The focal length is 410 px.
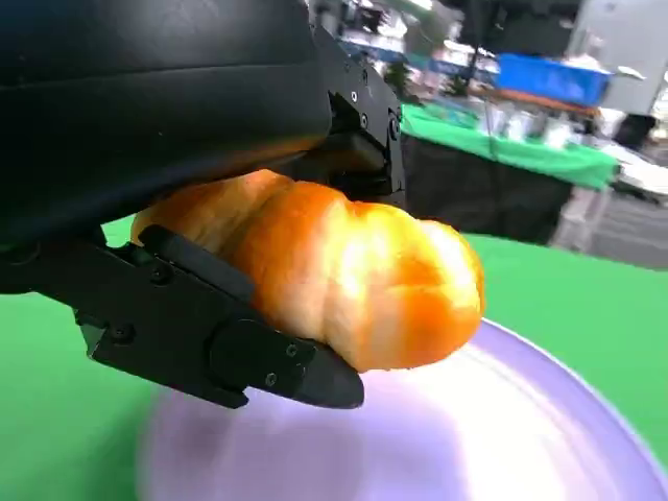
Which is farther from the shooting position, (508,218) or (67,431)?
(508,218)

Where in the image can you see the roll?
(355, 271)

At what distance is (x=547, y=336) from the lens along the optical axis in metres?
0.286

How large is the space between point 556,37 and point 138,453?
2256mm

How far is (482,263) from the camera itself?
397 millimetres

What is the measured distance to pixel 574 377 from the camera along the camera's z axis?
190mm

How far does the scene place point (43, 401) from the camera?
0.535 ft

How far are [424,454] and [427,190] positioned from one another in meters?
0.775

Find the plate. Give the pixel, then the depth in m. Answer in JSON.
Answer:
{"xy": [501, 439], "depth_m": 0.179}

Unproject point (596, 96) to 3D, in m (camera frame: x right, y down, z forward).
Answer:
(0.549, -0.334, 0.869)

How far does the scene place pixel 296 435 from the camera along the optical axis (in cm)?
16.5

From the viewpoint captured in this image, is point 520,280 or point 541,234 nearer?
point 520,280

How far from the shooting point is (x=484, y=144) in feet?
2.779

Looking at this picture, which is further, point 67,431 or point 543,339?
point 543,339

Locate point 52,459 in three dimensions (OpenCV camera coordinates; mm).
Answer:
(-100, 73, 142)

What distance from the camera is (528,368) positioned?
204mm

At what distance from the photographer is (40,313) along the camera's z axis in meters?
0.212

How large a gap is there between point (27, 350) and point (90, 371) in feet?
0.110

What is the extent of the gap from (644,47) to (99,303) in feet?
4.641
